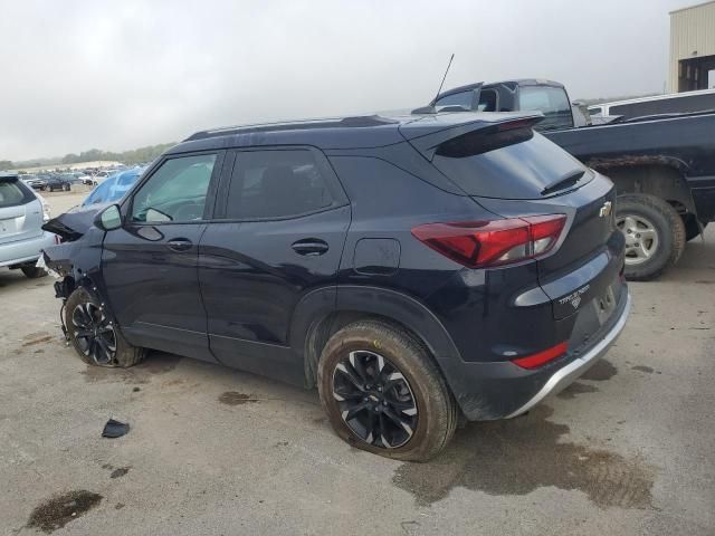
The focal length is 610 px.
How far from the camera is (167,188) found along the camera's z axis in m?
4.11

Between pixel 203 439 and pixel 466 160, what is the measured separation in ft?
7.20

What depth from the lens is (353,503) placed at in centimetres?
288

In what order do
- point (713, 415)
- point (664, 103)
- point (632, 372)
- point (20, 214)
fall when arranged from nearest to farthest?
1. point (713, 415)
2. point (632, 372)
3. point (20, 214)
4. point (664, 103)

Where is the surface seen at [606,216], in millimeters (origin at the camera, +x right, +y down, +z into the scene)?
(1352, -283, 3328)

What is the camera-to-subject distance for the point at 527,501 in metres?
2.78

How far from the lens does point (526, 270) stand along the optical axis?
2701 mm

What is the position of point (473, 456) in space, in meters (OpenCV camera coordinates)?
(0.61, 0.99, 3.21)

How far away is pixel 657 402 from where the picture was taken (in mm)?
3619

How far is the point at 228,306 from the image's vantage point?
3.65 m

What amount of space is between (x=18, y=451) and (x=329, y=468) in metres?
1.91

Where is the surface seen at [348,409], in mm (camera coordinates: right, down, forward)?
(-51, 760, 3291)

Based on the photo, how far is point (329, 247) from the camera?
3098 mm

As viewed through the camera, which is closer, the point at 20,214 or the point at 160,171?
the point at 160,171

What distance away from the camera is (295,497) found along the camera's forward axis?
297 centimetres

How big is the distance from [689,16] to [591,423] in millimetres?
29433

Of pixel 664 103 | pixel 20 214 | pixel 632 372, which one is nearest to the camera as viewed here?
pixel 632 372

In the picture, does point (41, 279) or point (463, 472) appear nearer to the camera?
point (463, 472)

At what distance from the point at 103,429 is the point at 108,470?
0.56 m

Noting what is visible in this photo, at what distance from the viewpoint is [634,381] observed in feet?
12.9

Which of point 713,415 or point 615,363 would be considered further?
point 615,363

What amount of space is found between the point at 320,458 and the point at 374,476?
360 millimetres

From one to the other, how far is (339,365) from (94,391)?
2.24 meters
